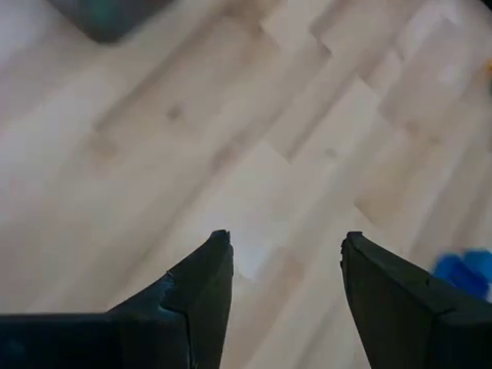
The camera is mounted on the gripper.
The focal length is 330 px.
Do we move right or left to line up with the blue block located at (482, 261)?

Relative to the gripper, the blue block located at (482, 261) is on the right.

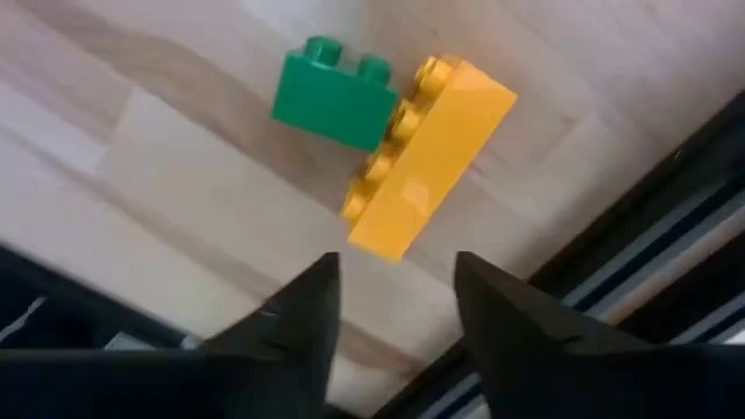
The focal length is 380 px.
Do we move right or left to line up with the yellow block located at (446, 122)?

Relative to the gripper, the yellow block is on the right.

